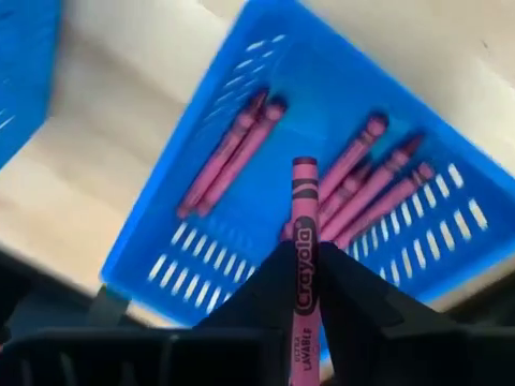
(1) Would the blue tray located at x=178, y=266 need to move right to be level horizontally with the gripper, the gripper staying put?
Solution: Yes
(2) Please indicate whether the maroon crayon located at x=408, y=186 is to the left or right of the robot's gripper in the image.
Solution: Right
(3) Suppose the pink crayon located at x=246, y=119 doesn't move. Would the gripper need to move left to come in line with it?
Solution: Yes
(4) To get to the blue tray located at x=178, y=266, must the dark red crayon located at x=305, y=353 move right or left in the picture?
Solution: Left
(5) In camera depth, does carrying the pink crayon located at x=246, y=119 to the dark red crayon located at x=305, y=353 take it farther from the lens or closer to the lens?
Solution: Closer
